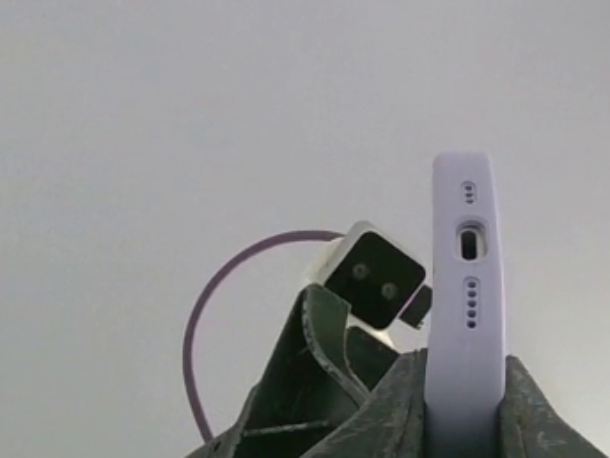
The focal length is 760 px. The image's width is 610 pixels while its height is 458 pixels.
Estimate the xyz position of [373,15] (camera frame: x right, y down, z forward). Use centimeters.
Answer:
(7.7, -22.8, 83.2)

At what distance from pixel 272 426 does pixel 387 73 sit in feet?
1.98

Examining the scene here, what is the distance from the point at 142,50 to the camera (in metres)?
0.79

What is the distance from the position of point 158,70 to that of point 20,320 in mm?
272

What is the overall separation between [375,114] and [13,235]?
1.218ft

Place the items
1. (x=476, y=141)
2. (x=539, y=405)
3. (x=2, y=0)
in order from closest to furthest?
(x=539, y=405) < (x=2, y=0) < (x=476, y=141)

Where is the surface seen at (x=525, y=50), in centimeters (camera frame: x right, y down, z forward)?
(25.8, -20.9, 87.0)

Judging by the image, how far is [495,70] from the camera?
86.5cm

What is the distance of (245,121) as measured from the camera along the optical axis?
2.677 feet

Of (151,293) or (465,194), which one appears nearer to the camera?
(465,194)

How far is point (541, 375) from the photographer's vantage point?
0.91 metres

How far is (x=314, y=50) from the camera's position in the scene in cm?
82.3

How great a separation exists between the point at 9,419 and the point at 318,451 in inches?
30.41

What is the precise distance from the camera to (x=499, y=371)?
0.12 metres

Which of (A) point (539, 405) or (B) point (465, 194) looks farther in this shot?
(B) point (465, 194)

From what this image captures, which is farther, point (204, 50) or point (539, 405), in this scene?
point (204, 50)

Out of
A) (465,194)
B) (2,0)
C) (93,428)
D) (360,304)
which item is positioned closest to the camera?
(465,194)

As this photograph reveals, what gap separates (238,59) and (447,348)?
717 millimetres

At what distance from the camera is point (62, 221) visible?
79.1 centimetres

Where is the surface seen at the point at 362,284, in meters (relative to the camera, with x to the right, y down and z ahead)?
(0.030, 0.028, 0.385)

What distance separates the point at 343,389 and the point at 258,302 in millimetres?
544

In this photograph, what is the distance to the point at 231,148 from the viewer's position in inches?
32.11

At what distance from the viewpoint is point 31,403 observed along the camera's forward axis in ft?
2.63
